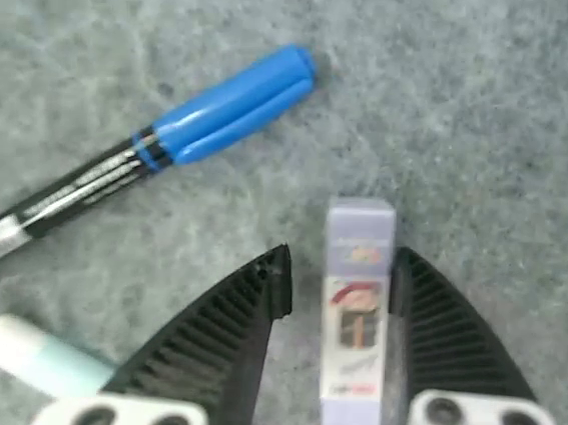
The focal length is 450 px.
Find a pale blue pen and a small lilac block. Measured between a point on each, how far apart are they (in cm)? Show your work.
Pale blue pen: at (40, 353), depth ≈ 12.3 cm
Small lilac block: at (358, 308), depth ≈ 12.1 cm
Difference in the image plane ≈ 8.7 cm
Depth difference = 12.3 - 12.1 = 0.2 cm
Straight-line distance = sqrt(difference in the image plane^2 + depth difference^2) = sqrt(8.7^2 + 0.2^2) = 8.7 cm
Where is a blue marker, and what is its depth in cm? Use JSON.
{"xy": [151, 149], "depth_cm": 11.3}
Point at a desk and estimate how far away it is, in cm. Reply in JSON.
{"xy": [502, 79], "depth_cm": 12.5}
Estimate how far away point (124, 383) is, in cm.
8.1
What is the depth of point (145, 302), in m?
0.128
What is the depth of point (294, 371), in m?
0.134
